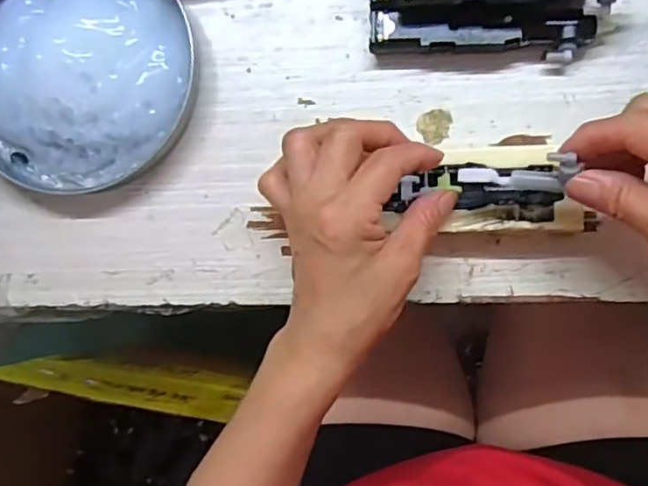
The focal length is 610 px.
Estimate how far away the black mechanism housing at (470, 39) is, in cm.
33.6
